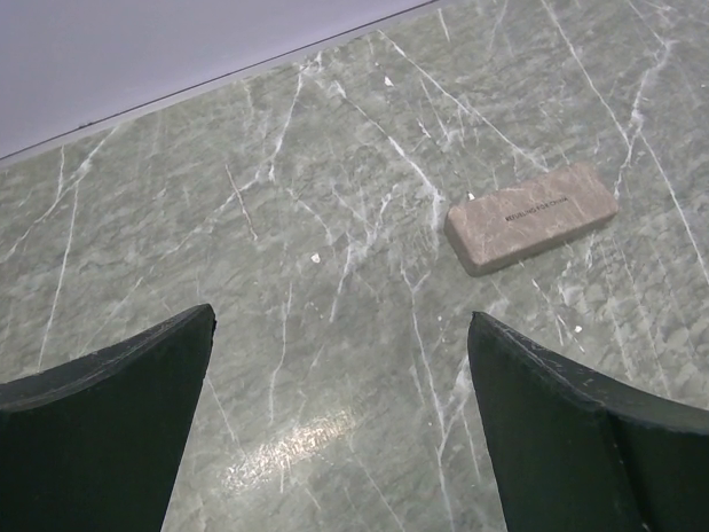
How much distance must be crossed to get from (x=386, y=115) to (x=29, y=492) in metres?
0.515

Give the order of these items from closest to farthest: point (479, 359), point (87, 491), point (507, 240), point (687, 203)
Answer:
point (87, 491)
point (479, 359)
point (507, 240)
point (687, 203)

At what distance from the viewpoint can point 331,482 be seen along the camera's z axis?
36.7 centimetres

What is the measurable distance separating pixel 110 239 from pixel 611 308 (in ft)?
1.663

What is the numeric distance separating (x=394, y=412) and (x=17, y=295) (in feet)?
1.280

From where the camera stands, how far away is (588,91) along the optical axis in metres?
0.536

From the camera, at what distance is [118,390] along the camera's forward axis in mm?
92

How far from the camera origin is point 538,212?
0.427 meters

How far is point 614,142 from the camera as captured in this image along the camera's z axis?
1.646 ft

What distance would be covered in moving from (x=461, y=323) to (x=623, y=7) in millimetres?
513

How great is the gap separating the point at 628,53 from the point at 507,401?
2.054ft

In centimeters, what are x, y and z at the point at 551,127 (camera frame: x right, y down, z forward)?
(22.7, -15.9, 51.3)

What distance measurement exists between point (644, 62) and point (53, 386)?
27.09 inches

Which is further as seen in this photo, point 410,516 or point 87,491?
point 410,516

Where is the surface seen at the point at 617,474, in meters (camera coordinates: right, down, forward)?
(0.038, 0.030, 0.063)

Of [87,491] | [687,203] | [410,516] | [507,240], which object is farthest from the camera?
[687,203]

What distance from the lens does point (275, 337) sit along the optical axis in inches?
16.52

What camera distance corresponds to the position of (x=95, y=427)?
3.30 inches

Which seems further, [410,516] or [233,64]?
[233,64]

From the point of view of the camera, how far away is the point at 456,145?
507 millimetres

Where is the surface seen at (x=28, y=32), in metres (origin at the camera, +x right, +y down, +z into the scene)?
(-0.324, -0.231, 0.443)

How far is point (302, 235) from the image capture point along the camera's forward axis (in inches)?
18.29

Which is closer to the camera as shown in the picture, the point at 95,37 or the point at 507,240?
the point at 507,240
